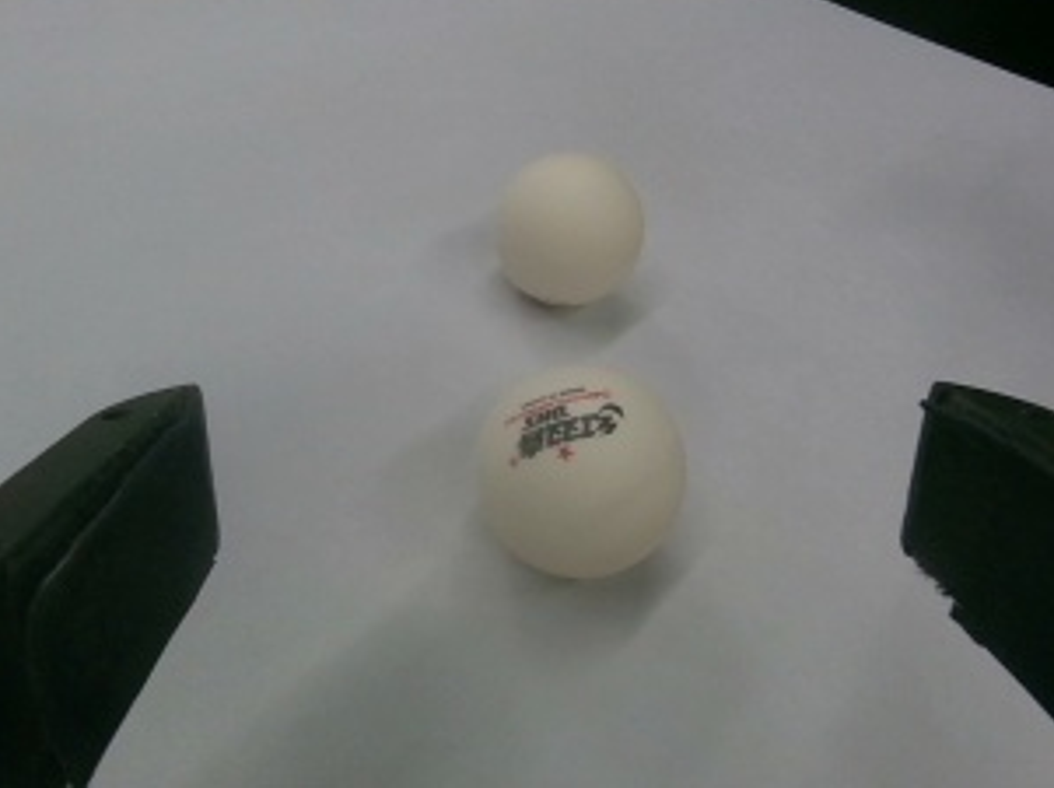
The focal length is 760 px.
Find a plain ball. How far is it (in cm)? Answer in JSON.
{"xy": [572, 225], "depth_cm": 18.8}
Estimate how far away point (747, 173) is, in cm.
28.3
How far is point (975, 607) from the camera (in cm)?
8.0
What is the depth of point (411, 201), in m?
0.239
